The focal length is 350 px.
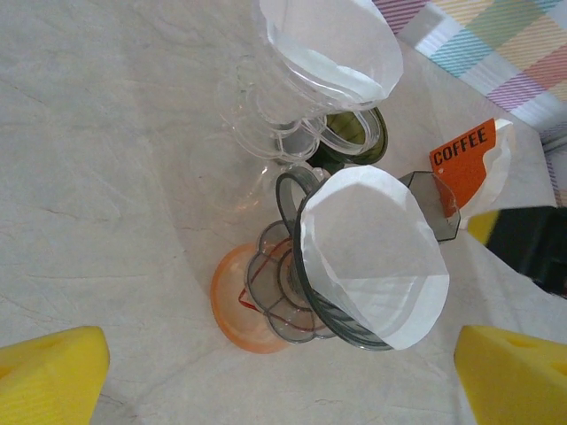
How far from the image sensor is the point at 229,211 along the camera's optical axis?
14.08 inches

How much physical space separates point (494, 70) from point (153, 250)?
29.09 inches

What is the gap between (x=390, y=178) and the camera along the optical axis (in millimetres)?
221

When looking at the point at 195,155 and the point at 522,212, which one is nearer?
the point at 522,212

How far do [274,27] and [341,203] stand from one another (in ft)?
0.35

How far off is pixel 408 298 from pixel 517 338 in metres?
0.14

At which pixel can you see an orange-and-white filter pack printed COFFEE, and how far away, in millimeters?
(465,159), 509 millimeters

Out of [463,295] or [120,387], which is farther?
[463,295]

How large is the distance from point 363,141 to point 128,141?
0.24 m

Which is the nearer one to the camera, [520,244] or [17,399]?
[17,399]

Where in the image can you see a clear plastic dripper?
[267, 106]

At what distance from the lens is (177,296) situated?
1.002 feet

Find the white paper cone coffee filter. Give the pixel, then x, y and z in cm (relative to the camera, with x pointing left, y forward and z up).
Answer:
(372, 257), at (-6.5, 24.0, -3.0)

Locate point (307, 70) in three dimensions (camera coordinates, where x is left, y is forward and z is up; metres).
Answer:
(-0.017, 0.194, 0.080)

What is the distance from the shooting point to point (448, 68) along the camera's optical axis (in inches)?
27.49

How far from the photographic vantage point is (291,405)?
0.32 metres

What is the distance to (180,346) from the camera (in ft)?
0.96

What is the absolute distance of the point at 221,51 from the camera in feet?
1.38

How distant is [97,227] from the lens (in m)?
0.29

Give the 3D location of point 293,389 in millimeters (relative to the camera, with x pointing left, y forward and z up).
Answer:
(-15, 328, -167)
